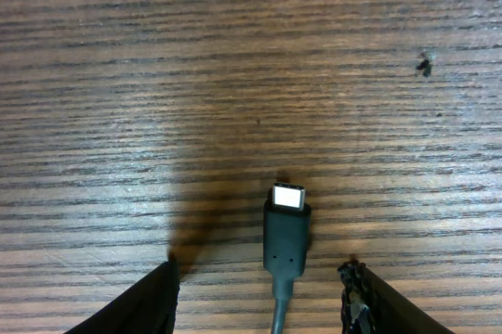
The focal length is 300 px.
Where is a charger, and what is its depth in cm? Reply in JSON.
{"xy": [287, 211], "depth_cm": 7.9}
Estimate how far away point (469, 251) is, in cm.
9.1
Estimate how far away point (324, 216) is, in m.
0.09
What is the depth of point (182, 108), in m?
0.07
